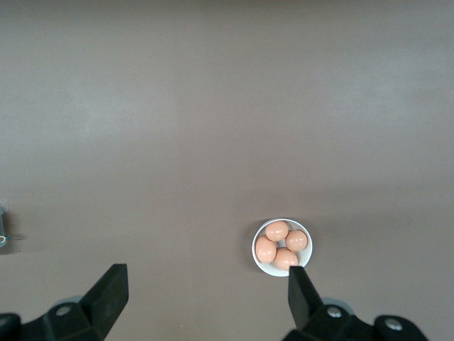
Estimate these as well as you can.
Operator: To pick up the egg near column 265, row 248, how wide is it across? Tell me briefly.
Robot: The egg near column 265, row 248 has a width of 0.040 m.
